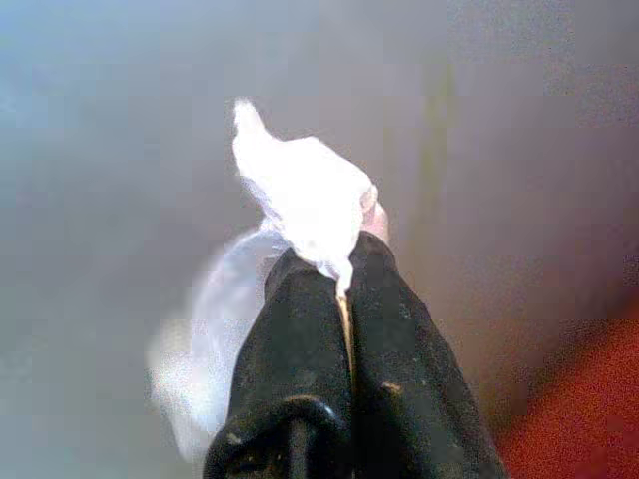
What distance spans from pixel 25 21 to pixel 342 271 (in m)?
0.141

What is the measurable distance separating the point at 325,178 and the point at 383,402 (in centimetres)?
4.8

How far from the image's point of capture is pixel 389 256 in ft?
0.269

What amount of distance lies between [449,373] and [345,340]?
0.64 inches

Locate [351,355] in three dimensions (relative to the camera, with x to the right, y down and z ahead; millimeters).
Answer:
(5, 19, 63)

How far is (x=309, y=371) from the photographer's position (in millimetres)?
56

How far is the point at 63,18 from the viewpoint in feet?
0.444

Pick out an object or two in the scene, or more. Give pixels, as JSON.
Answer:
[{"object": "crumpled white paper wad", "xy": [303, 196]}]

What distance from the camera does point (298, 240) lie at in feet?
0.250

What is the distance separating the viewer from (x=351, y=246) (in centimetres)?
7.9

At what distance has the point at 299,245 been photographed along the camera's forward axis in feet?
0.249

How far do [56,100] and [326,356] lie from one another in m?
0.153

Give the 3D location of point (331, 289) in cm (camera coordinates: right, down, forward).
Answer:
(0.2, 0.9, 6.8)

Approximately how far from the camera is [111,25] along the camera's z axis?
13.9 cm

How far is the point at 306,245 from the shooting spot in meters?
0.075
